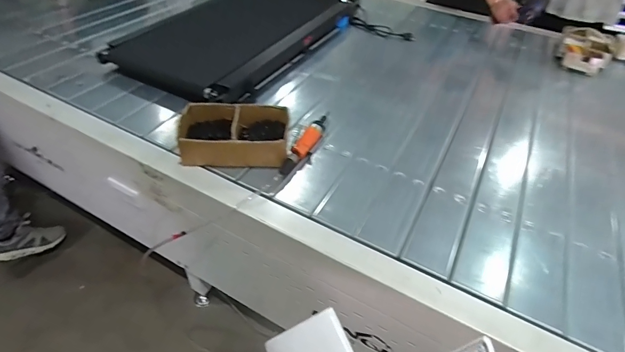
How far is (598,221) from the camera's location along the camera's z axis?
82.1cm

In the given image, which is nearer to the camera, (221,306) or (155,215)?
(155,215)

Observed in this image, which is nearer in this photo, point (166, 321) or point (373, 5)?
point (166, 321)

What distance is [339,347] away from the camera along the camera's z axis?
29.1 cm

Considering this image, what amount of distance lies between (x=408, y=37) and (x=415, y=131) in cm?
71.0

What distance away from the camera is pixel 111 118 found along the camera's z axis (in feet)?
3.367

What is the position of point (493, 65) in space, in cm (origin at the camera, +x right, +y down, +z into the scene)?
(75.9, -46.5, 149.4)

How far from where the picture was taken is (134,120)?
106.9 cm

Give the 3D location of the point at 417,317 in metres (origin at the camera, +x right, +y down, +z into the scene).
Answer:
(0.229, 0.310, 0.778)

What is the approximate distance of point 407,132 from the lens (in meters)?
1.053

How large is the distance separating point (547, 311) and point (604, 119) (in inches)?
46.51

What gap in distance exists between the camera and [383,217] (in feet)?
2.591

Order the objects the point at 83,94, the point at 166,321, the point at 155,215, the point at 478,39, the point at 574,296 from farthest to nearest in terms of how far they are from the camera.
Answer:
the point at 478,39 > the point at 166,321 > the point at 83,94 > the point at 155,215 > the point at 574,296

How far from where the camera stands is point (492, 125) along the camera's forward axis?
1092 millimetres

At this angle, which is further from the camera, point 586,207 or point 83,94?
point 83,94

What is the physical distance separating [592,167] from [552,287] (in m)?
0.491

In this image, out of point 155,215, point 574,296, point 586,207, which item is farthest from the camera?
point 155,215

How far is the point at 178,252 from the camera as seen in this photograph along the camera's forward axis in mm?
1159

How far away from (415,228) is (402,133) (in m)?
0.369

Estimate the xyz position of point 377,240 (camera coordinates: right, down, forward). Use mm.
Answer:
(136, 135, 745)

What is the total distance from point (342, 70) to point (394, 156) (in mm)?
518

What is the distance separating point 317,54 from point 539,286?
1.096m

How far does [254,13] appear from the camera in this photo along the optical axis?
181.3 centimetres
